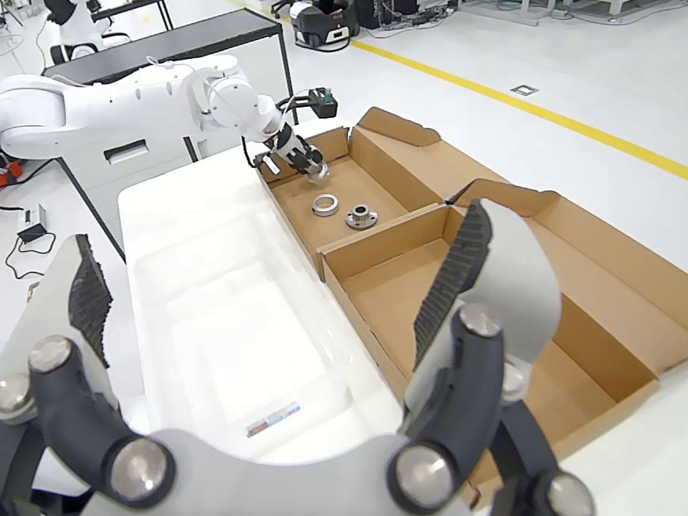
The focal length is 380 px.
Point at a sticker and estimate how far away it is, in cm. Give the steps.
Position in the image: (282, 415)
Endpoints: (246, 433), (299, 404)
Apparent size = √((299 - 246)² + (433 - 404)²) = 60 px
Actual size ≈ 6.8 cm
Distance from the camera = focal length × actual size / apparent size = 380 × 6.8 / 60 = 43.1 cm
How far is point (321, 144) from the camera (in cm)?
81.2
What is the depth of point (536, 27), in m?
3.178
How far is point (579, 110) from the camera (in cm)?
213.3
